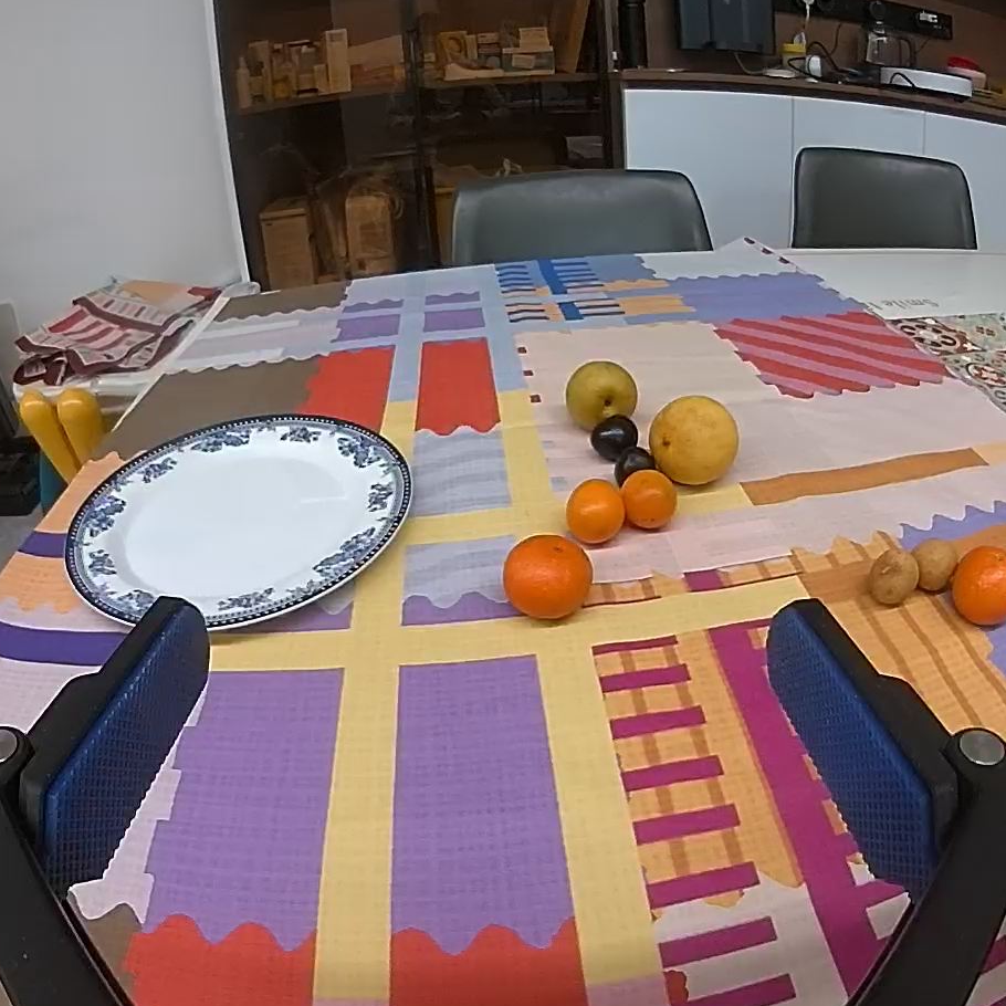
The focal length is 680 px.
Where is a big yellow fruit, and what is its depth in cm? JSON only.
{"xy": [694, 440], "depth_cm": 36.2}
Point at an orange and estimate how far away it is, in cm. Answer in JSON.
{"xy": [547, 575], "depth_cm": 28.8}
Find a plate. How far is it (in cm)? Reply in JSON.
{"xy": [247, 520], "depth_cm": 37.9}
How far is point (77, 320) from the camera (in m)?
1.436
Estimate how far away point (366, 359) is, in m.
0.597
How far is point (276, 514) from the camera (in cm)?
38.4
